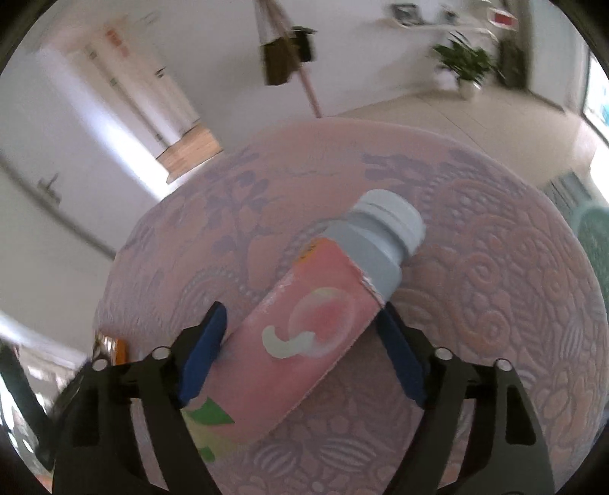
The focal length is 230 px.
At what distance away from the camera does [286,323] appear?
8.9 centimetres

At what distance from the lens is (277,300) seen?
0.10 m

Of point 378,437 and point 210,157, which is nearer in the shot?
point 378,437

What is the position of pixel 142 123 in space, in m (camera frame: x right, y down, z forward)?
(-1.979, -1.516, 2.056)

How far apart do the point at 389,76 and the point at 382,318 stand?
175.0cm

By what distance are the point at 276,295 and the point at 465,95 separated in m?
1.95

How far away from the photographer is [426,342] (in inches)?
2.98

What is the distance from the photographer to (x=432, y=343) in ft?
0.33

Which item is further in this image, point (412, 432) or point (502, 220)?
point (502, 220)

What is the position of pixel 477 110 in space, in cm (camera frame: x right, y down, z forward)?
(120.7, -94.7, 108.0)

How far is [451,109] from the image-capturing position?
1157mm

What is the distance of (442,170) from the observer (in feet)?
0.46

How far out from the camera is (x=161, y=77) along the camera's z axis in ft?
6.18

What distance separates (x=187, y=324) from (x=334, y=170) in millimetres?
164

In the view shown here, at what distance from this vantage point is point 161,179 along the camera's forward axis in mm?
1874

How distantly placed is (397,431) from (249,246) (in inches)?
6.05

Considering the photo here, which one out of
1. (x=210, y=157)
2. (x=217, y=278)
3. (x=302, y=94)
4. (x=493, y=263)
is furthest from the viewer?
(x=210, y=157)

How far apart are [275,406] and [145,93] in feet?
10.34

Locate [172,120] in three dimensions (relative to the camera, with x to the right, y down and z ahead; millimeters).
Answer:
(-1670, -1610, 2307)

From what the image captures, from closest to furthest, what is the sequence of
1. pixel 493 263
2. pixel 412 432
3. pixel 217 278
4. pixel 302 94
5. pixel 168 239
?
pixel 412 432
pixel 493 263
pixel 217 278
pixel 168 239
pixel 302 94

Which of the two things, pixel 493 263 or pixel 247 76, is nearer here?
pixel 493 263

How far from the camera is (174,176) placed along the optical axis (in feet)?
6.46

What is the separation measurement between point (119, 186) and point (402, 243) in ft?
6.04
